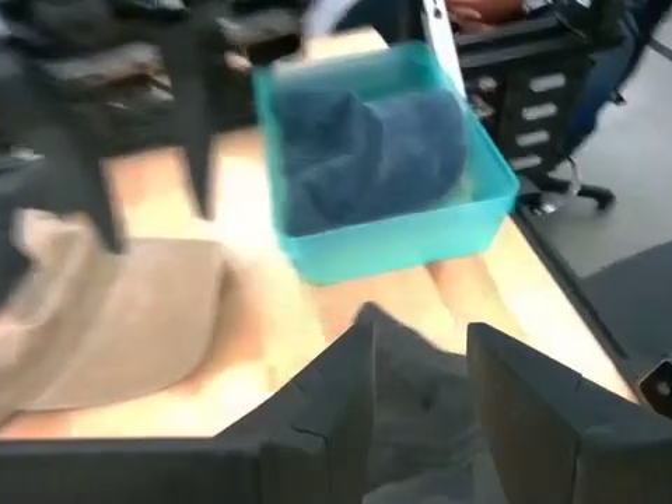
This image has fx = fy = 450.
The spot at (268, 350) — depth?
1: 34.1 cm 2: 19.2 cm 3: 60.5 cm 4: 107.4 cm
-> 1
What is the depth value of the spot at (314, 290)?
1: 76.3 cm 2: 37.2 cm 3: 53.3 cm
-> 2
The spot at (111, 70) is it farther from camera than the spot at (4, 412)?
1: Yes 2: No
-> 2
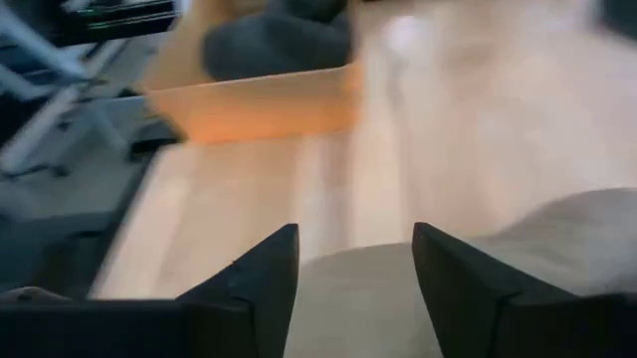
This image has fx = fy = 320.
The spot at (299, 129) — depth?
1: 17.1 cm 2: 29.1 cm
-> 2
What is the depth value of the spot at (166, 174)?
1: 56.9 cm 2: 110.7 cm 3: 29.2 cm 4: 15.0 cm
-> 3
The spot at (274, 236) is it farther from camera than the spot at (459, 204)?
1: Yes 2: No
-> 2
